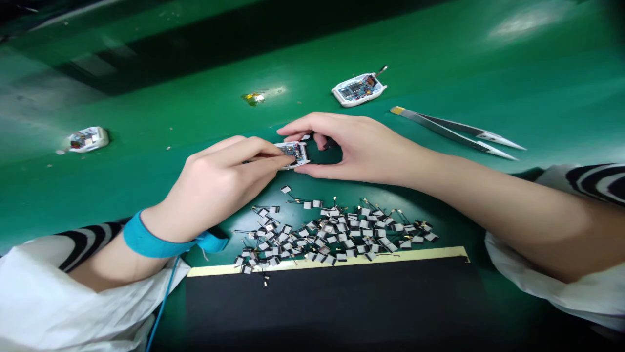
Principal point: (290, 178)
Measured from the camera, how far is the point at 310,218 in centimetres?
15.8

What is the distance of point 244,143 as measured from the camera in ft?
0.362

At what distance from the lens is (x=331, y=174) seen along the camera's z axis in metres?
0.134

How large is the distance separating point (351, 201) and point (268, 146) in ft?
0.347

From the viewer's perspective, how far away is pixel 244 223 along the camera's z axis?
0.536 ft

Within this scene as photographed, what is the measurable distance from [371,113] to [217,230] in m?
0.239

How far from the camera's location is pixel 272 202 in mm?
163

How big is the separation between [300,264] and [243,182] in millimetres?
118

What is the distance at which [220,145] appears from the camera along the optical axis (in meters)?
0.111

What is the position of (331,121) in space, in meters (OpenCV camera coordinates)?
(0.030, -0.056, 0.112)

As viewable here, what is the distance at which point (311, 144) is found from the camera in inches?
6.57

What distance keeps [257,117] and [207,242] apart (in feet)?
0.628

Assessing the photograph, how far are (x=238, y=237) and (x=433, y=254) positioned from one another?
0.600ft

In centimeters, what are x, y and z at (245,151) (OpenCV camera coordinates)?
(-3.2, -2.6, 10.8)

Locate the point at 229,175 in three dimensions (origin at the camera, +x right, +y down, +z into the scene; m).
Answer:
(-0.038, -0.003, 0.093)

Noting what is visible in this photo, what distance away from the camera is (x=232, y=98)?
0.638 feet

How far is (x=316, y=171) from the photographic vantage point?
0.140 m
